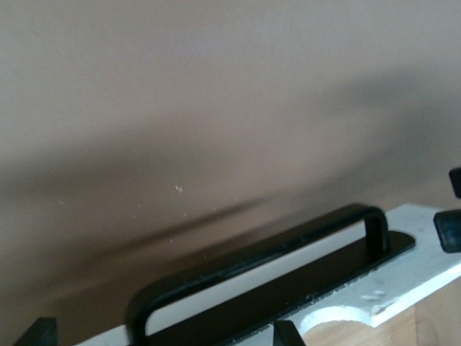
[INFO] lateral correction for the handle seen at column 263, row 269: right
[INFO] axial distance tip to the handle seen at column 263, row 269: 0.062 m
